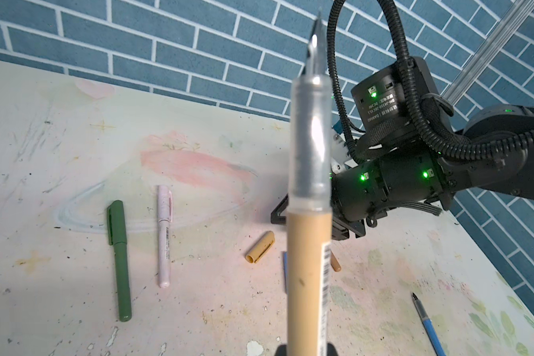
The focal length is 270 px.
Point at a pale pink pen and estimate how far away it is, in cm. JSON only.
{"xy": [164, 194], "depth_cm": 36.0}
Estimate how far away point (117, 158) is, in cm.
37.7
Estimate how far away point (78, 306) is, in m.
0.252
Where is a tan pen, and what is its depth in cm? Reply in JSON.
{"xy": [302, 247], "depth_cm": 6.5}
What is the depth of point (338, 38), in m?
0.562
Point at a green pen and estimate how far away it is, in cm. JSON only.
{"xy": [116, 219], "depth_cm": 31.2}
